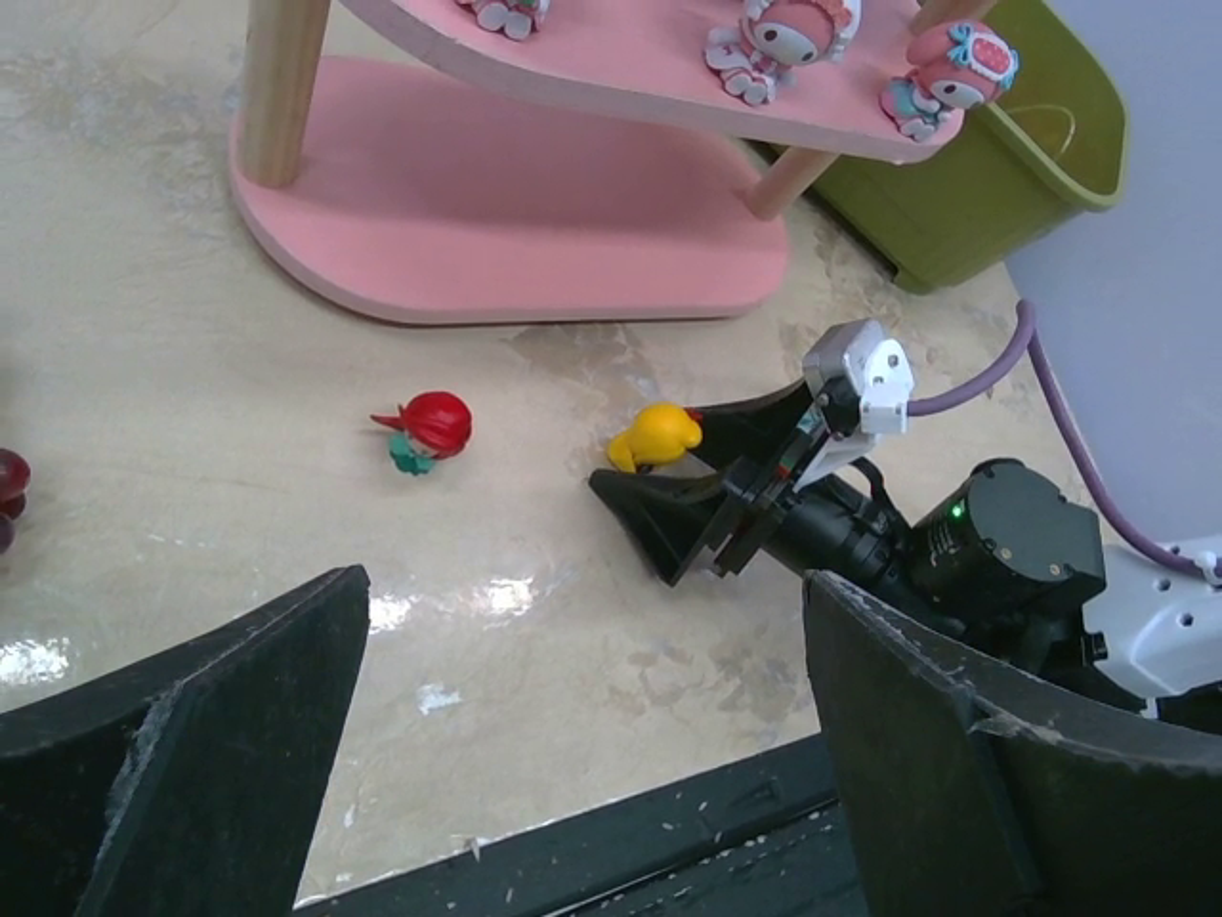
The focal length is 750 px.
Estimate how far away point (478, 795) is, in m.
0.35
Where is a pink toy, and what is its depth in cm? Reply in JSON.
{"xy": [965, 65], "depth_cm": 35.0}
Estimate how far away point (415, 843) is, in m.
0.33
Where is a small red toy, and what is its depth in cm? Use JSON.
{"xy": [430, 425], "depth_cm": 35.9}
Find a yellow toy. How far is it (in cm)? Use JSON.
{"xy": [663, 430], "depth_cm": 42.0}
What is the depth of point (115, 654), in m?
0.30
